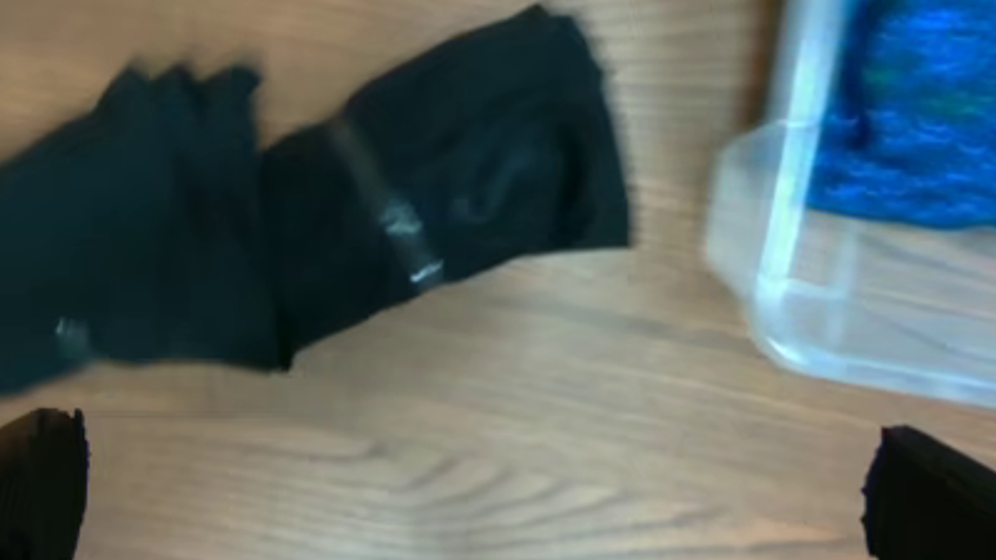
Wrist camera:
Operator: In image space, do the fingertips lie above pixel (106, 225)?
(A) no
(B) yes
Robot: (A) no
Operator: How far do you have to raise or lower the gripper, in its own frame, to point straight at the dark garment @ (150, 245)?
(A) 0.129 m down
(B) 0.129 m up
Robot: (A) 0.129 m down
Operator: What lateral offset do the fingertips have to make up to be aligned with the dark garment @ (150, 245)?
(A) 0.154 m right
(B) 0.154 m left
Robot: (B) 0.154 m left
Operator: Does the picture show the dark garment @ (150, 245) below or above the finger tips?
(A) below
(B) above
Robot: (B) above
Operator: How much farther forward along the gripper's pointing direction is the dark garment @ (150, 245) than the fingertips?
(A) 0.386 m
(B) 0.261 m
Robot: (B) 0.261 m
